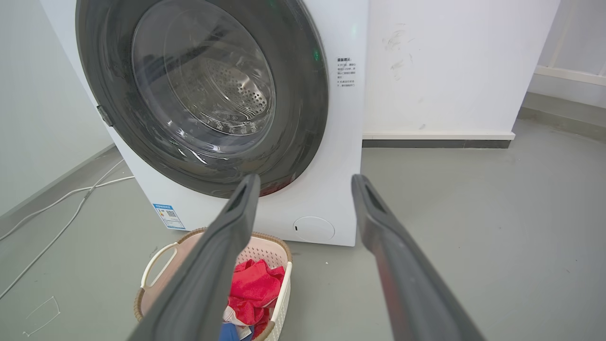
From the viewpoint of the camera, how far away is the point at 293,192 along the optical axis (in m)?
0.57

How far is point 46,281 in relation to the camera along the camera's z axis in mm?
687

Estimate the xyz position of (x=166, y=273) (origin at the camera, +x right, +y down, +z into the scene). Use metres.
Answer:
(-0.309, 0.244, 0.532)

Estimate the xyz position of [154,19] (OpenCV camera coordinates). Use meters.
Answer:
(-0.266, -0.271, 0.415)

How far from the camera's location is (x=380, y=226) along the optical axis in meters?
0.08

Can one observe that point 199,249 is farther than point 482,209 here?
No

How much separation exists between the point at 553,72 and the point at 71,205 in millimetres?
2411

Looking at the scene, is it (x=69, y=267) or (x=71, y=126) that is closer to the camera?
(x=69, y=267)

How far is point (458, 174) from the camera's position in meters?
0.90

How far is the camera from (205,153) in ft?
1.81

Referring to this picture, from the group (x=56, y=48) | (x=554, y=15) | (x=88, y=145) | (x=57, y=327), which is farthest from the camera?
(x=88, y=145)

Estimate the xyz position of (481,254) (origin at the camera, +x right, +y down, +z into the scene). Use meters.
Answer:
(0.503, 0.240, 0.629)

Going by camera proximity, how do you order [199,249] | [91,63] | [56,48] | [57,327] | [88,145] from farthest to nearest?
[88,145]
[56,48]
[57,327]
[91,63]
[199,249]

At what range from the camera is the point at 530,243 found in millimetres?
635

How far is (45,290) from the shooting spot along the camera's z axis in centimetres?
66.1

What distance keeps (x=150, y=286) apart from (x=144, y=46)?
495 mm

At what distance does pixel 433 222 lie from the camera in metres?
0.73

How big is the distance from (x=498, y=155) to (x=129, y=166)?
4.467ft

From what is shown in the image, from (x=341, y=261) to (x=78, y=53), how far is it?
76.3 cm

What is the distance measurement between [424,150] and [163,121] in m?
1.03

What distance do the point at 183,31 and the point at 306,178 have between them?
37.7cm

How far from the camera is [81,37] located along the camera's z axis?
41.0cm

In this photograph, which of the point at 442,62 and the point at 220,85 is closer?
the point at 220,85
